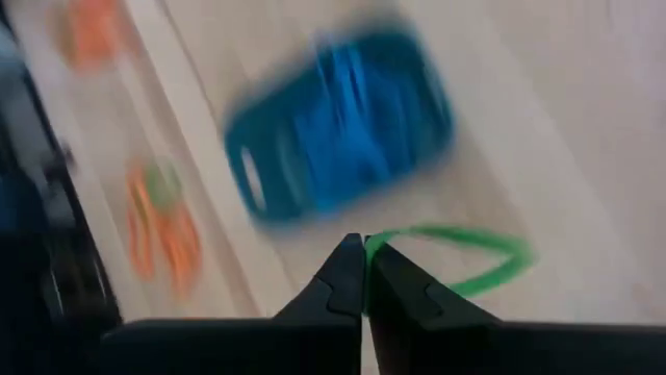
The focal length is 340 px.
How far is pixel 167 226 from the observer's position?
0.35 m

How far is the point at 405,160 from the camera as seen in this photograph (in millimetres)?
240

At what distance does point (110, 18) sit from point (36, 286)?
30.9 centimetres

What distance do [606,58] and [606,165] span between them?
0.220 ft

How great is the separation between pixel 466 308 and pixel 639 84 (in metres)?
0.23

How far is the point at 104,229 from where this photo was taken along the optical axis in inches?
15.55

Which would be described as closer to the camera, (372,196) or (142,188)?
(372,196)

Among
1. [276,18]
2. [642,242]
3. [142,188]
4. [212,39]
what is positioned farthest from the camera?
[142,188]

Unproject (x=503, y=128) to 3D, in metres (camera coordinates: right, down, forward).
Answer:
(0.119, -0.043, 0.235)

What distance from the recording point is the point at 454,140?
24.7cm

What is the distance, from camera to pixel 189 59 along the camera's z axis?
1.110ft

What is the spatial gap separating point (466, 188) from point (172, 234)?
0.29 metres

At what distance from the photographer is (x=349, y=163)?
23.9 centimetres

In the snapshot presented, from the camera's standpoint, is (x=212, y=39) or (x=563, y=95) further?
(x=212, y=39)

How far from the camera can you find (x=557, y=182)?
22.4 centimetres

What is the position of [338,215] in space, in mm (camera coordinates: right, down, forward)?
(5, 21, 283)

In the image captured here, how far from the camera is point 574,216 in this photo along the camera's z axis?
0.723 feet
